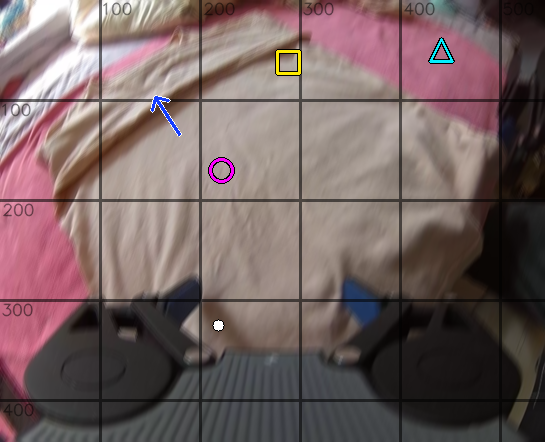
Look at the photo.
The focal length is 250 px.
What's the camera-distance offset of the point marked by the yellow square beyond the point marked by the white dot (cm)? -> 11.4 cm
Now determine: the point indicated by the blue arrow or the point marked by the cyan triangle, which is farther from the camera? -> the point marked by the cyan triangle
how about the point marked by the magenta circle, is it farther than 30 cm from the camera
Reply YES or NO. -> NO
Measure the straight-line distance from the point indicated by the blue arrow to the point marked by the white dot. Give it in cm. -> 25.4 cm
